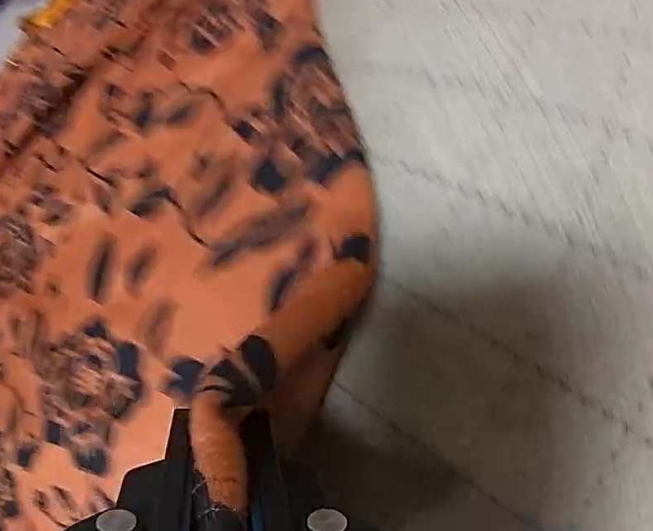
<question>Is the surface at (174, 129) located more distant from the camera compared to the surface at (265, 527)? Yes or no?</question>
<answer>Yes</answer>
<question>Checking: how far is the surface at (174, 129) from the surface at (543, 187), in centimetres?</question>
<answer>16.6 centimeters</answer>
<question>The surface at (557, 343): more than 8 centimeters from the lens or not? Yes or no?</question>
<answer>Yes</answer>
<question>I'd like the distance from the camera to the surface at (610, 126). Use centimetres.</question>
<answer>12.9 centimeters</answer>
<question>Which is nearer to us in this shot, the surface at (543, 187) or the surface at (126, 121)?</question>
<answer>The surface at (543, 187)</answer>
<question>Can you tell how far the surface at (494, 469) is from the camera, in centimetres?</question>
<answer>12.0 centimeters</answer>
